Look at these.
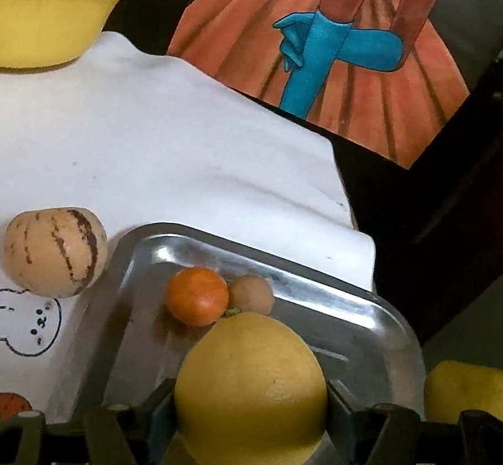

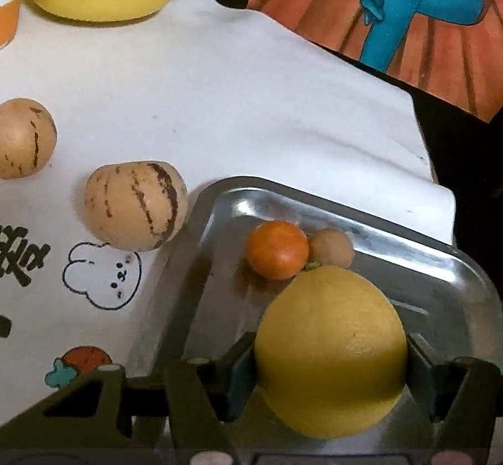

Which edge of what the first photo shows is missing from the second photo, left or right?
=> Right.
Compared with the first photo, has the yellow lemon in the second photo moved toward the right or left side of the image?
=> Right.
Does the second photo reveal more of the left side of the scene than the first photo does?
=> Yes.
